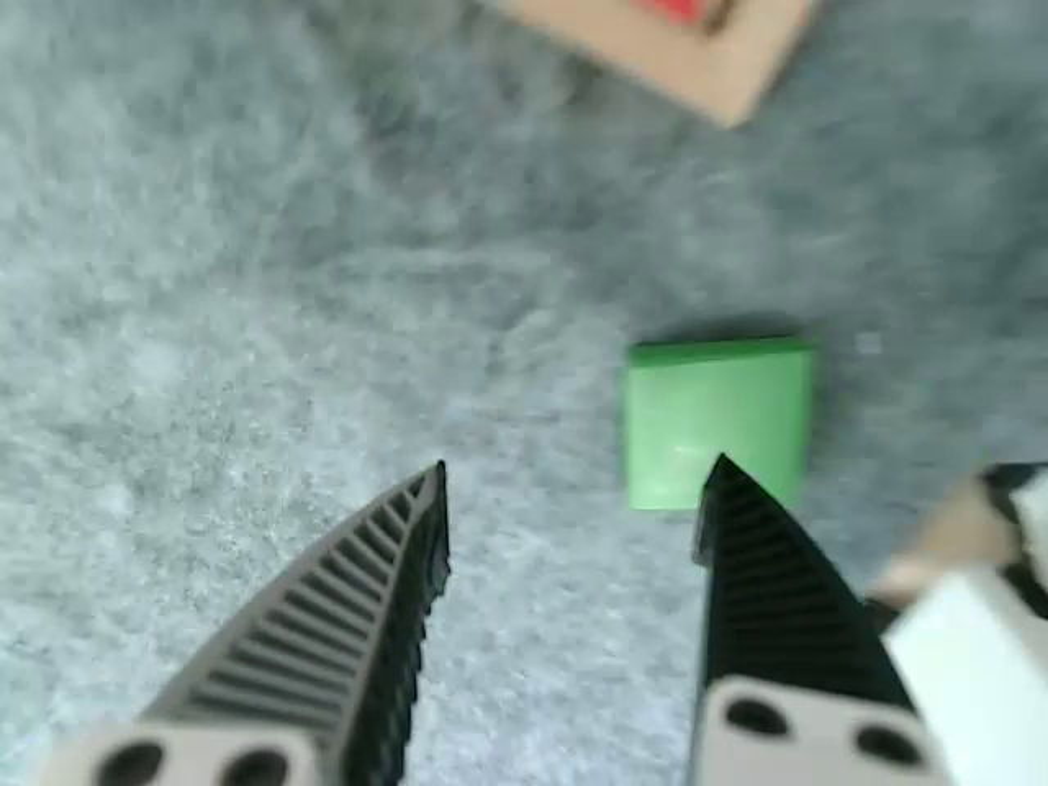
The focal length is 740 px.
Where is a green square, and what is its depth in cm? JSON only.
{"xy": [719, 418], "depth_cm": 15.0}
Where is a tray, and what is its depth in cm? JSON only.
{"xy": [688, 49], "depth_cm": 12.0}
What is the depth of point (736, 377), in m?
0.147
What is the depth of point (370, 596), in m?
0.095
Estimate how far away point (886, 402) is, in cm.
15.6
